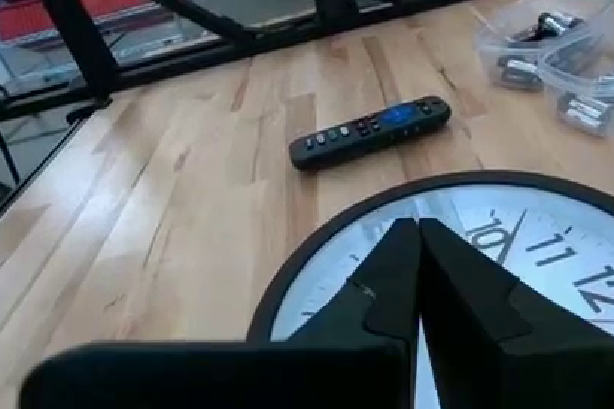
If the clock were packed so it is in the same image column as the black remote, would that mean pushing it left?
Yes

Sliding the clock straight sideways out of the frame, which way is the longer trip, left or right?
Left

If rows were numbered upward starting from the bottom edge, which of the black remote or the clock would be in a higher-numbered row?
The black remote

